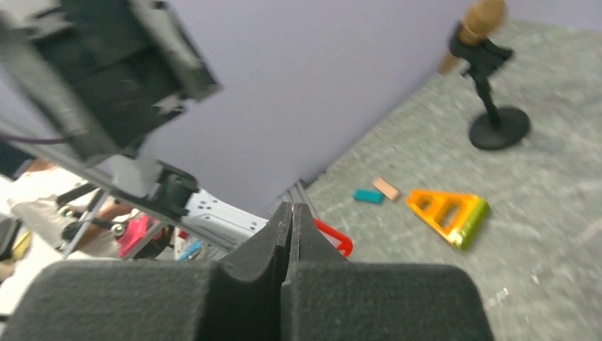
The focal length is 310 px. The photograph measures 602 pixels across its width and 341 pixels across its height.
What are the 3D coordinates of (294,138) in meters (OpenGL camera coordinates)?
(-0.032, 0.083, -0.847)

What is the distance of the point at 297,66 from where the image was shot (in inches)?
29.38

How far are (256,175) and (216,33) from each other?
15.05 inches

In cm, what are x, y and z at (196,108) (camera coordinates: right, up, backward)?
(-25.7, 14.2, -72.1)

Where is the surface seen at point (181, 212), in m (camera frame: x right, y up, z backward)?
(-0.222, -0.077, -0.544)

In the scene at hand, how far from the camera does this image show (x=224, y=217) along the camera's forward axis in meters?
0.569

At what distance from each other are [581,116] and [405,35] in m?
0.422

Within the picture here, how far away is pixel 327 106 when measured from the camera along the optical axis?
827 mm

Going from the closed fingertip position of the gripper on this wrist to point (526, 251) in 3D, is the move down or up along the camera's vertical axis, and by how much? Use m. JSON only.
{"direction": "down", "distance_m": 0.111}

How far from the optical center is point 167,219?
0.553m

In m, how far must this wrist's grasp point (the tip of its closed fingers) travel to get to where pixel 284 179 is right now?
0.761

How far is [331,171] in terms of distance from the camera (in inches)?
34.56

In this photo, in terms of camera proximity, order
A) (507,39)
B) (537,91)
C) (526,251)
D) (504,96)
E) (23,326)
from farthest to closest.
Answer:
1. (507,39)
2. (504,96)
3. (537,91)
4. (526,251)
5. (23,326)

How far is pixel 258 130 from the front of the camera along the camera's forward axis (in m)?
0.801

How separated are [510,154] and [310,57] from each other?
478mm

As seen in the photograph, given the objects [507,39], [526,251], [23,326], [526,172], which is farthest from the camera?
[507,39]

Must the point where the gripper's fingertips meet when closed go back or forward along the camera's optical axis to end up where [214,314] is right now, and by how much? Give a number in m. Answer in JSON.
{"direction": "back", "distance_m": 0.113}

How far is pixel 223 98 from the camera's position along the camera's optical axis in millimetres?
728

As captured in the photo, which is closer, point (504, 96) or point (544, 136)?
point (544, 136)

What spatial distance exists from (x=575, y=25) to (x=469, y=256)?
1.841 feet

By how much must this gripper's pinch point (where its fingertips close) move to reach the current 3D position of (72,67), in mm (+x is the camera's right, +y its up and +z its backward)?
(-143, 83, -45)

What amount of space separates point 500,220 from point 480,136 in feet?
0.611

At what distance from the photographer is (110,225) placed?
4.386ft

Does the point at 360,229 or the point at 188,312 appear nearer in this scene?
the point at 188,312

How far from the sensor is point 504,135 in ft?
1.967

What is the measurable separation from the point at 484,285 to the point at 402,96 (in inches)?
21.87

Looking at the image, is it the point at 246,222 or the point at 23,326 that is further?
the point at 246,222
